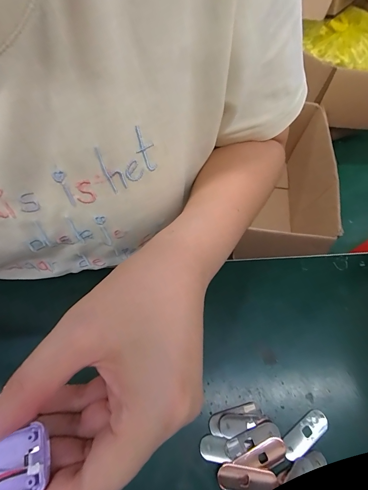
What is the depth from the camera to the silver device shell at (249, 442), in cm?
24.5
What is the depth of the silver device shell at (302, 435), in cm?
24.9
